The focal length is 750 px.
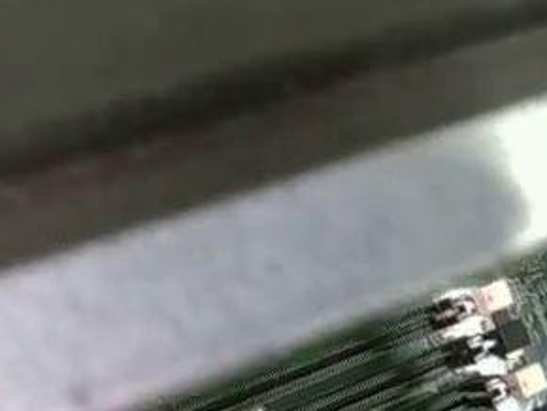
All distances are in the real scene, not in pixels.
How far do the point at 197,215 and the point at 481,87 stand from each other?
0.01 meters

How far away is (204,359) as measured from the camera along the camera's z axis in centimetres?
3.0

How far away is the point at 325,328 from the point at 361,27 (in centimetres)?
1.4

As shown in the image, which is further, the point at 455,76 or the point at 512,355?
the point at 512,355

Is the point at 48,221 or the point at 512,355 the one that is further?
the point at 512,355

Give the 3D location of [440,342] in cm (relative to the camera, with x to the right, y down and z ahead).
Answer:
(4.1, 3.4, 18.2)

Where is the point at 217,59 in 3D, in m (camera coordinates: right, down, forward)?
(-0.002, -0.006, 0.033)

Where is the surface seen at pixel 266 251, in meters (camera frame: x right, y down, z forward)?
(0.000, 0.002, 0.032)

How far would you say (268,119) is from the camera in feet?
0.11

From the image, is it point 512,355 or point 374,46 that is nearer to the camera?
point 374,46

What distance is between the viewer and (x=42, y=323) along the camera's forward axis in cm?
3.0

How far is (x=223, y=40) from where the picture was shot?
0.03 m

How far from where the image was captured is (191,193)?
32 millimetres

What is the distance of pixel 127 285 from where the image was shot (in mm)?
30

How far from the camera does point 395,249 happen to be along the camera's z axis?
0.03 m

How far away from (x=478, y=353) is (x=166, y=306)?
15.8 centimetres

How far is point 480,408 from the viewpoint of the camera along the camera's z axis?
0.18 meters

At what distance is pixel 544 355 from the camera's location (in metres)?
0.19
